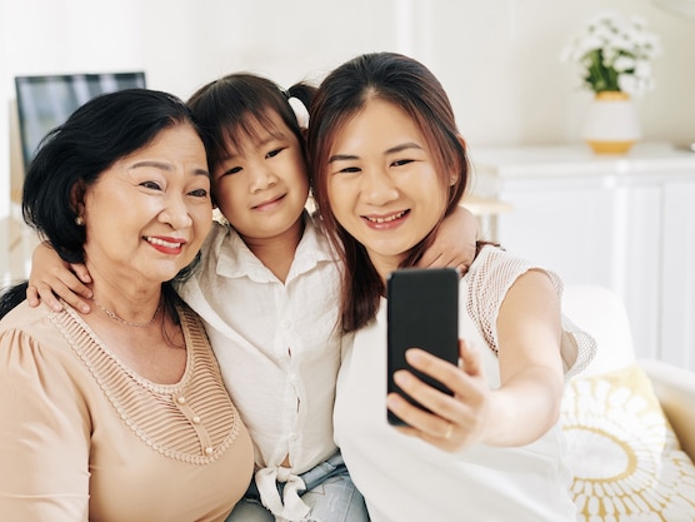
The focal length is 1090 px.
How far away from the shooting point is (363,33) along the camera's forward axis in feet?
10.9

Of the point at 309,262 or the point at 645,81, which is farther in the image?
the point at 645,81

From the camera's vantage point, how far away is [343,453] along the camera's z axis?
1.58m

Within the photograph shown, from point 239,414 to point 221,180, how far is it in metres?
0.34

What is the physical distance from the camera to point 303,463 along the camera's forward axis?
160 cm

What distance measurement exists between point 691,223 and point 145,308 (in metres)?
2.23

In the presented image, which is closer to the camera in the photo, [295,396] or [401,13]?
[295,396]

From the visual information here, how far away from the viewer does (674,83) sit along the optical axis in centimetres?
380

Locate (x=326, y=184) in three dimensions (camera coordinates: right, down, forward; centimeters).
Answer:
(-3, -11, 152)

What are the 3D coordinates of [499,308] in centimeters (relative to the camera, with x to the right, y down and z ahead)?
(19, 6, 137)

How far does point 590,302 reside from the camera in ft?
6.91

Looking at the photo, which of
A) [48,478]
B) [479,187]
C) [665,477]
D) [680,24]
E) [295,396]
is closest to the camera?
[48,478]

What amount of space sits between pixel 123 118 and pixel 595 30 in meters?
2.24

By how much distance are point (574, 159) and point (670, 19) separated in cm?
89

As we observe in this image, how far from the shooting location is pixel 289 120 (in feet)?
5.19

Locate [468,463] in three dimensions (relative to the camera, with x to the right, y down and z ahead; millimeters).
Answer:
(163, 273, 1471)

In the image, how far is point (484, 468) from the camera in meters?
1.47

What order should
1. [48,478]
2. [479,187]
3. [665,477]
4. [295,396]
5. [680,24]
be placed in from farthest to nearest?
[680,24] → [479,187] → [665,477] → [295,396] → [48,478]

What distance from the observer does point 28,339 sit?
54.3 inches

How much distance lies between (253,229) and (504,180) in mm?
1630

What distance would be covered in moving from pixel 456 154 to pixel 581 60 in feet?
6.68

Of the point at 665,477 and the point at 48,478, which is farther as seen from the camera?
the point at 665,477

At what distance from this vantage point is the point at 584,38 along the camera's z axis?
11.0ft
